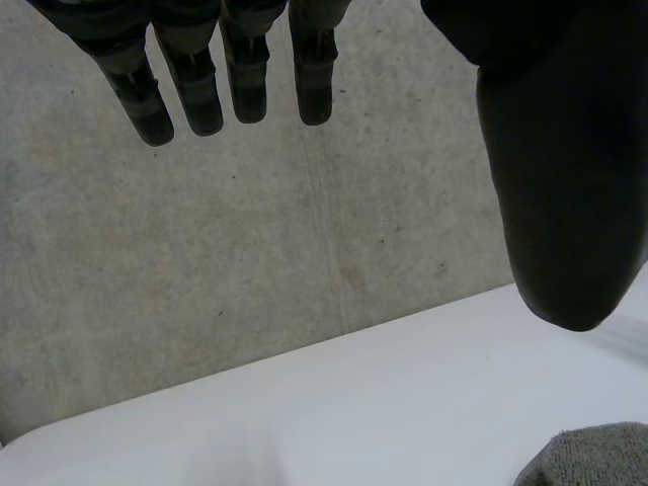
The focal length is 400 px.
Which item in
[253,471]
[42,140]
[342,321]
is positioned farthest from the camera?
[342,321]

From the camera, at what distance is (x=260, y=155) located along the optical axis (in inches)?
26.01

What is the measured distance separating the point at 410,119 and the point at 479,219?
0.239 meters

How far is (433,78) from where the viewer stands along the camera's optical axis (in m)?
0.724

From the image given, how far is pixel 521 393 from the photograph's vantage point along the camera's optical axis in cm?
48.7

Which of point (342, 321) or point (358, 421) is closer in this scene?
point (358, 421)

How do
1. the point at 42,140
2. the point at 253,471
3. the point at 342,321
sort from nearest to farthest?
the point at 253,471, the point at 42,140, the point at 342,321

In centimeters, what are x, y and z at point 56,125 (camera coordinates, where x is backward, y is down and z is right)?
(-57.9, -17.9, -39.5)

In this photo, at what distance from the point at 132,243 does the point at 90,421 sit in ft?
0.916

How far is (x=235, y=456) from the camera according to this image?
458mm

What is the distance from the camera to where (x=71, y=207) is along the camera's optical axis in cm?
59.7

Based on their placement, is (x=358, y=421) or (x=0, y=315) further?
(x=0, y=315)

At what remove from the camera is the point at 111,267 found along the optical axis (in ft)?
2.036

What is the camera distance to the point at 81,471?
1.593 ft

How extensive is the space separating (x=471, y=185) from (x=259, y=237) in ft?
1.373

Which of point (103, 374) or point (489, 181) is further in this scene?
point (489, 181)

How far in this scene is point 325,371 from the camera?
0.614 metres

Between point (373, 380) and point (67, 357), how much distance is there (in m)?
0.477

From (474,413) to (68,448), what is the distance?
21.29 inches

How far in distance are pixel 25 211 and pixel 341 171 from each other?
1.615 feet

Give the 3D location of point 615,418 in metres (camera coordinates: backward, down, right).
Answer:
(-0.433, 0.190, 0.319)

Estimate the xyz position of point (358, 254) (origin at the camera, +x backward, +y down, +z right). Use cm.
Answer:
(-72.6, 1.5, 6.2)

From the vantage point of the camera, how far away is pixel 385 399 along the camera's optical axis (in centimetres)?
51.4
